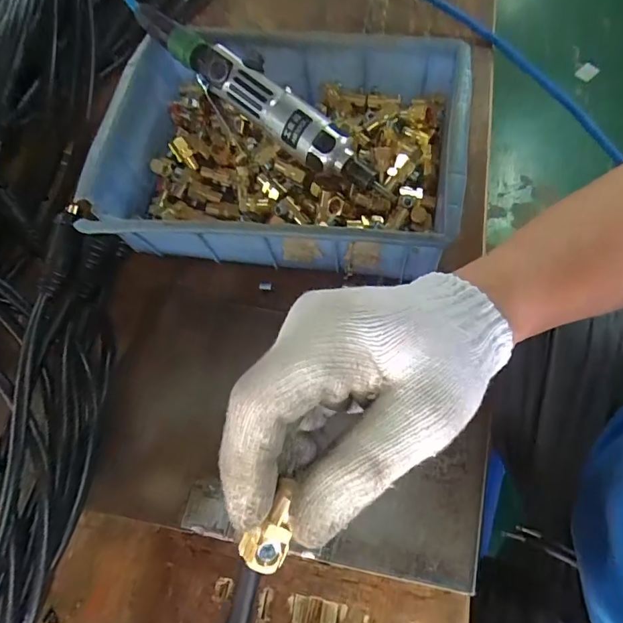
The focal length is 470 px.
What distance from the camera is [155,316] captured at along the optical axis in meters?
0.422

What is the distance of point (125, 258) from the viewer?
440mm

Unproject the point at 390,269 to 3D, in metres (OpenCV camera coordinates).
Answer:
(0.067, -0.035, 0.388)

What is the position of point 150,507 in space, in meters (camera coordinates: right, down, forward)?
(-0.116, 0.143, 0.344)

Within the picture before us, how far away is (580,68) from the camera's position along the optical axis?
138.4 centimetres

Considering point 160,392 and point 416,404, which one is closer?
point 416,404

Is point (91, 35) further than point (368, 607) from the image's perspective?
Yes

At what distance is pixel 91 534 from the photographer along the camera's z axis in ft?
1.170

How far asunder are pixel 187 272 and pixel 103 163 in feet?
0.360

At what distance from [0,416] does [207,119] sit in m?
0.324

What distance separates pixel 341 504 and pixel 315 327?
0.066 m

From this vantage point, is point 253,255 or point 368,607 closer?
point 368,607

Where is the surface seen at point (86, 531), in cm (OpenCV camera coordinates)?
(-16.9, 16.6, 35.8)

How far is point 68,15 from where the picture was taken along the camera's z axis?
51.4cm

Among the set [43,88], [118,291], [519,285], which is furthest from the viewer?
[43,88]

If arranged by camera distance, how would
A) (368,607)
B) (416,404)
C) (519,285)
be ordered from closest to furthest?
(416,404), (519,285), (368,607)

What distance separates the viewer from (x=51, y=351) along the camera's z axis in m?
0.384

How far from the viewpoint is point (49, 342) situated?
38.5 centimetres

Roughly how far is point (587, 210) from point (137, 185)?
363 mm

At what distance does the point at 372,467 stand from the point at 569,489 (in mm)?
381

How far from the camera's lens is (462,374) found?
187 mm

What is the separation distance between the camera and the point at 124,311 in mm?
426
